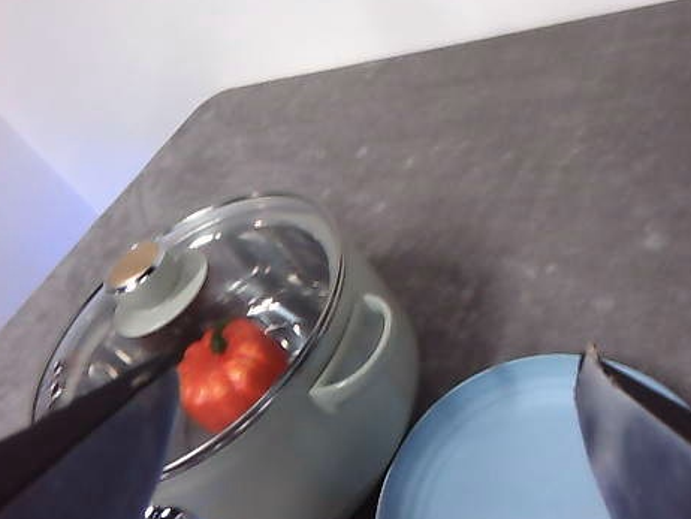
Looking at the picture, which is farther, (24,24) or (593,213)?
(24,24)

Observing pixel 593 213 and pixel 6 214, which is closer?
pixel 593 213

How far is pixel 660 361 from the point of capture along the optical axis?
0.419 metres

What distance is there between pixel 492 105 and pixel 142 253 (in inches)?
16.66

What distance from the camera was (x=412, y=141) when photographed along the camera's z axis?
72.4 centimetres

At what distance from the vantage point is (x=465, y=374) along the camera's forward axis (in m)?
0.485

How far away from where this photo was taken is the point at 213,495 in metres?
0.080

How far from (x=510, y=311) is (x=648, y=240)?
0.113 meters

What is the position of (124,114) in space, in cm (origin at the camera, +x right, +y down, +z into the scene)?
(-40.0, -26.4, 124.3)

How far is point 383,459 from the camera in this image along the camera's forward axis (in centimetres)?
43.0

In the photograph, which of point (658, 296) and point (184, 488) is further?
point (658, 296)

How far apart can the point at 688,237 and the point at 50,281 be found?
2.542 ft

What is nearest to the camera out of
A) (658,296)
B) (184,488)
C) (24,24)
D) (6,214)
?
(184,488)

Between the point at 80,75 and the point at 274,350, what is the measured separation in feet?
3.031

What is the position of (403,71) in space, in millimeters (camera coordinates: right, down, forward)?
(73, -240, 848)

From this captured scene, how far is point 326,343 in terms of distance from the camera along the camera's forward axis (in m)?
0.389

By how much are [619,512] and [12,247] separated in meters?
1.593

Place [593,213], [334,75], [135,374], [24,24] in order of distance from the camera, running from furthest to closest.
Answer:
[24,24], [334,75], [593,213], [135,374]

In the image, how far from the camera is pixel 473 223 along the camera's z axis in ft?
1.933

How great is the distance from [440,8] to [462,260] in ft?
1.279

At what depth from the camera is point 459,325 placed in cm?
51.9

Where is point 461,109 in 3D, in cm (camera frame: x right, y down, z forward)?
(12.6, -16.2, 72.1)

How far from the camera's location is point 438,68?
31.81 inches
